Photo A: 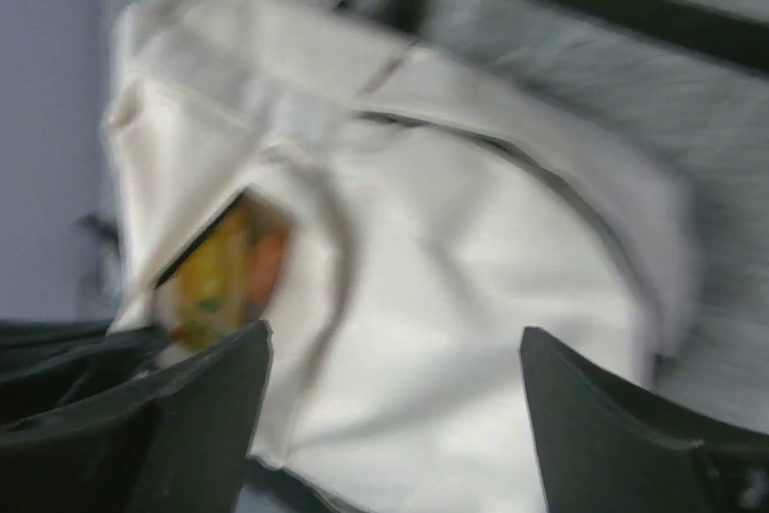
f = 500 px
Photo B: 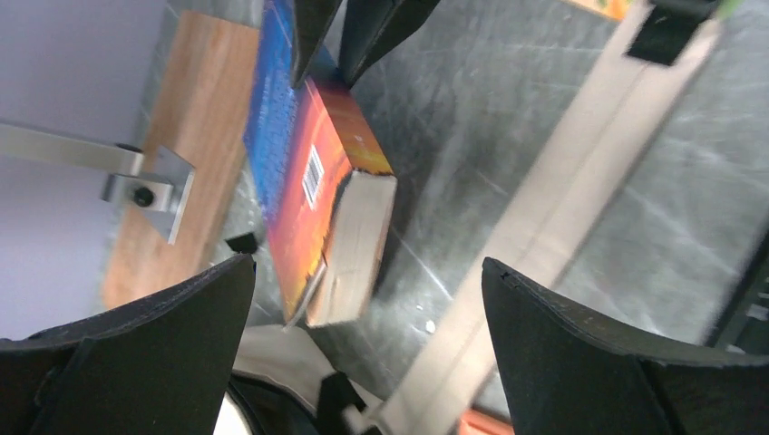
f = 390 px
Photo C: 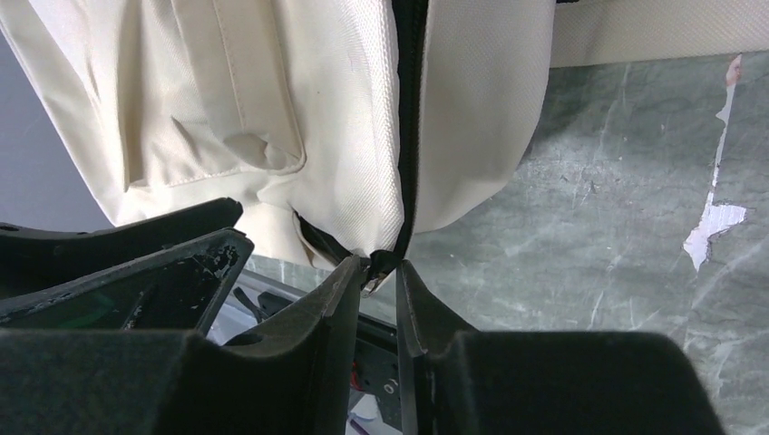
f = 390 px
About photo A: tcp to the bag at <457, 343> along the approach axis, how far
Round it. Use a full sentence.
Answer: Along the tool axis, the bag at <457, 343> sits beyond the tool tip by 5 cm.
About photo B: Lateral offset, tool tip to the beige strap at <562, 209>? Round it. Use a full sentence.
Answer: Measured left/right from the fingertips, the beige strap at <562, 209> sits 11 cm right.
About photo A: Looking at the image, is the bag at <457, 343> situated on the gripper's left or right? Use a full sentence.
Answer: The side of the gripper that the bag at <457, 343> is on is the right.
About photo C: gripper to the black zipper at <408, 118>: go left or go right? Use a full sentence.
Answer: The lateral correction needed for the black zipper at <408, 118> is to the right.
